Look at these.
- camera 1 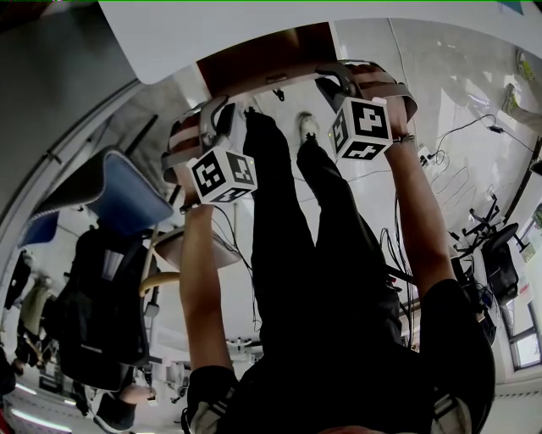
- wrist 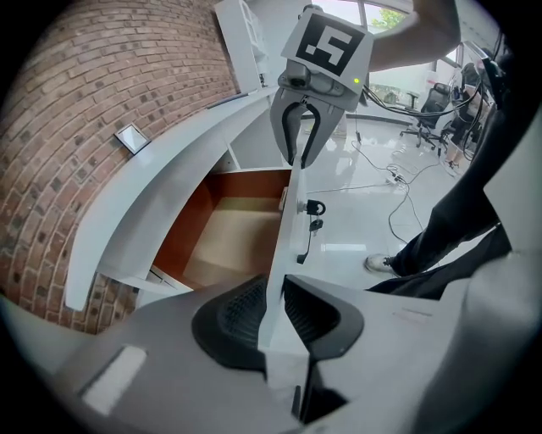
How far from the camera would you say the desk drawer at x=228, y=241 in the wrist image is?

284 mm

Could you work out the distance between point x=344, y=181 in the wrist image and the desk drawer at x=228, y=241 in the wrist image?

1058 mm

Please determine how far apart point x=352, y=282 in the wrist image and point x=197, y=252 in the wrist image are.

735 mm

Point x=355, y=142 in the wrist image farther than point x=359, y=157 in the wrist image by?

195 mm

